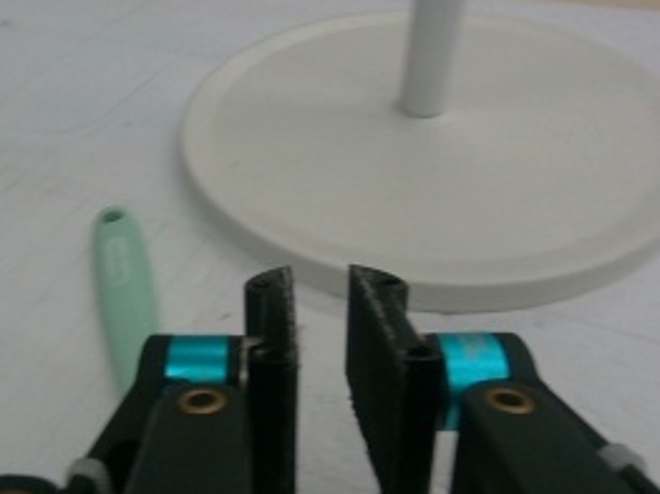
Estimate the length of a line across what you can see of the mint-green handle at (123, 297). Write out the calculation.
Actual size: about 1.8 cm
Endpoints: (98, 303), (153, 292)
Size in pixels = sqrt((153 - 98)^2 + (303 - 292)^2) = 56 px
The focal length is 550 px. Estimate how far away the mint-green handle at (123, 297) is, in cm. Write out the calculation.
Depth = focal length * actual size / size in pixels = 550 * 1.8 / 56 = 17.7 cm
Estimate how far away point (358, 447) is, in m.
0.145
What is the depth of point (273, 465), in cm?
7.9
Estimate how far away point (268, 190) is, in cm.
20.6
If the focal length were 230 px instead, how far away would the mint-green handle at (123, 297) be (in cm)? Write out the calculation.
Depth = focal length * actual size / size in pixels = 230 * 1.8 / 56 = 7.4 cm
